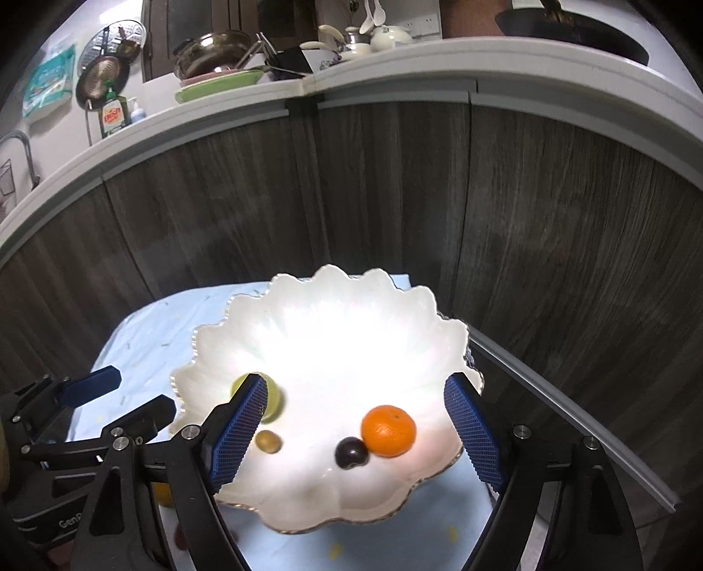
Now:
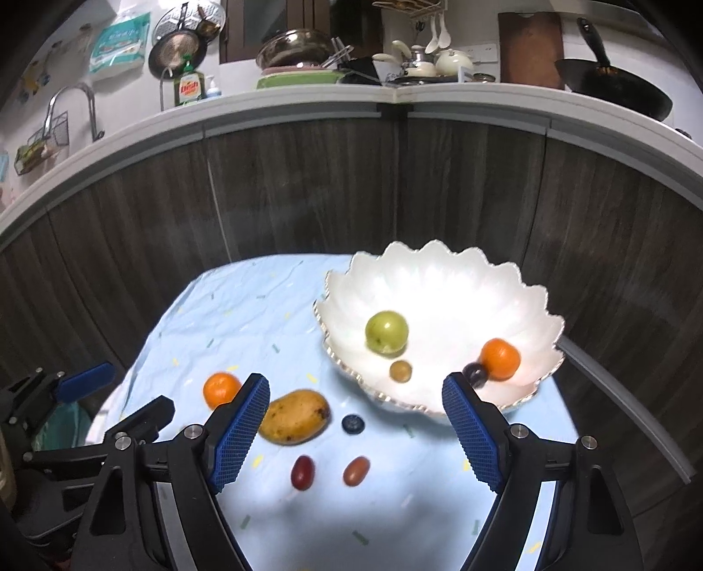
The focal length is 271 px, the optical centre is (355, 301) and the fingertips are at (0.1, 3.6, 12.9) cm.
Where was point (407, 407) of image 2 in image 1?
[238, 506]
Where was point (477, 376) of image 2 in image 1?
[352, 457]
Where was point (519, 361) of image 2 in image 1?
[414, 435]
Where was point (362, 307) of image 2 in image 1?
[243, 358]
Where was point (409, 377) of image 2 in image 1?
[278, 448]
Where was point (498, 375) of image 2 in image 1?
[382, 454]
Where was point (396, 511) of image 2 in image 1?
out of view
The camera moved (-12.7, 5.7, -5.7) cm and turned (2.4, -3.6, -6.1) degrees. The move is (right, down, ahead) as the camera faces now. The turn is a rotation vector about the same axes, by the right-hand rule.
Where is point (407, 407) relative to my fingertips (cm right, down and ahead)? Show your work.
Same point in image 1: (238, 506)
Lens distortion: too large to triangulate
Depth by eye ≈ 19.1 cm
Right of the camera ≈ 4.0 cm
Down from the camera ≈ 8.0 cm
From the fingertips = (right, down, depth) - fingertips = (4.0, 8.0, 19.1) - (0.1, 3.6, 12.9) = (3.9, 4.4, 6.2) cm
Between the fingers? no
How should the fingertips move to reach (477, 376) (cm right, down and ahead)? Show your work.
Same point in image 1: (352, 457)
Lens distortion: too large to triangulate
Depth by eye ≈ 24.4 cm
Right of the camera ≈ 12.2 cm
Down from the camera ≈ 7.5 cm
From the fingertips = (right, down, depth) - fingertips = (12.2, 7.5, 24.4) - (0.1, 3.6, 12.9) = (12.1, 3.9, 11.5) cm
Between the fingers? no
